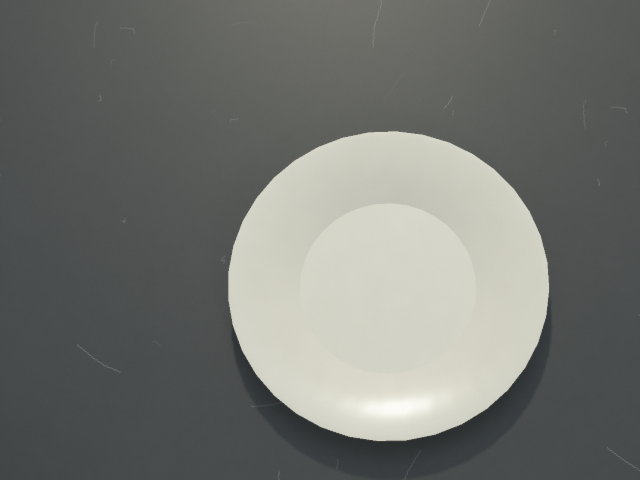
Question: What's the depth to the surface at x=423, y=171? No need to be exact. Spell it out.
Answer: Sixty-one centimetres

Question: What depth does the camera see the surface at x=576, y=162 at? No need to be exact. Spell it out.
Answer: Sixty-one centimetres

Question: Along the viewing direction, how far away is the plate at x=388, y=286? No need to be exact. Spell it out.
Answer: Sixty centimetres

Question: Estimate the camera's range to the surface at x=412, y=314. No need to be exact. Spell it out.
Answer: Fifty-nine centimetres

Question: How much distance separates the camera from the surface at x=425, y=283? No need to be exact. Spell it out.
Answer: Sixty centimetres

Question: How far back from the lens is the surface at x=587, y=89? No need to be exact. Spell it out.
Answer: Sixty-three centimetres

